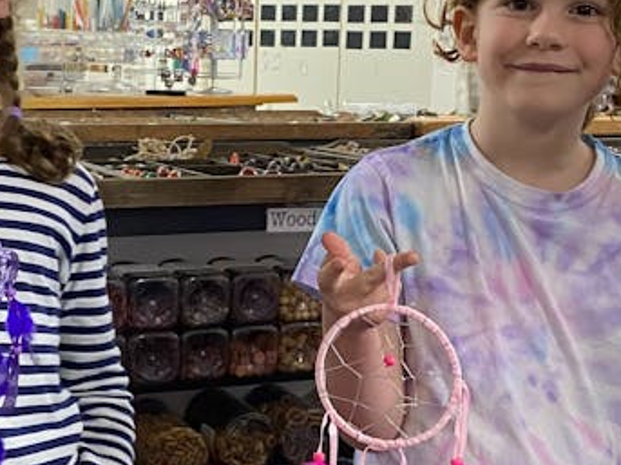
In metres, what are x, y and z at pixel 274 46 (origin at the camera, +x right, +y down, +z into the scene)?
(-0.18, -0.93, 6.94)

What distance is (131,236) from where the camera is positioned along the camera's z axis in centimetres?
226

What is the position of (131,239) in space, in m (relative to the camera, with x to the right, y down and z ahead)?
(-0.31, 0.01, 2.36)

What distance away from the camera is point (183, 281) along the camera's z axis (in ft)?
7.52

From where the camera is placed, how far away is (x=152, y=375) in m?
2.28

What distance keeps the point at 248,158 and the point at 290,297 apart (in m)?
0.30

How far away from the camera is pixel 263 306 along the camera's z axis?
2372 millimetres

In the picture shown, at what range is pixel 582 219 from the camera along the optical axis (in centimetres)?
164

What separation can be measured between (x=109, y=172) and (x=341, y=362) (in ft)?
2.60

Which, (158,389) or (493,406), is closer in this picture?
(493,406)

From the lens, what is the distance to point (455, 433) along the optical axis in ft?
5.09

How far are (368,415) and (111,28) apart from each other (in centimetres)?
283

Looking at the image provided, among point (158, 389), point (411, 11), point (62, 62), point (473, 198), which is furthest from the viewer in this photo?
point (411, 11)

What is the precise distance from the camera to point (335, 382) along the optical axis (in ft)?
5.11

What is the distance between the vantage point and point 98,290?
60.4 inches

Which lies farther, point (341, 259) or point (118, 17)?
point (118, 17)

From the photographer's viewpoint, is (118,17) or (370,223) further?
(118,17)

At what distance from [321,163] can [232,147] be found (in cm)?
31

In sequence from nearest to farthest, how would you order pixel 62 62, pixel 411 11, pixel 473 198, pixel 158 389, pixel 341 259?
pixel 341 259
pixel 473 198
pixel 158 389
pixel 62 62
pixel 411 11

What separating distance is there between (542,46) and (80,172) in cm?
53

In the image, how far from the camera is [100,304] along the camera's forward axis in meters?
1.54

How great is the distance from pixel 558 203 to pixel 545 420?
0.25m

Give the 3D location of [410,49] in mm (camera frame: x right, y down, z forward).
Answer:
(439, -811, 6236)
